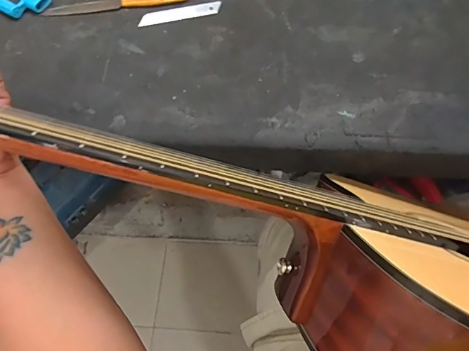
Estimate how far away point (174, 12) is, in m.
0.506
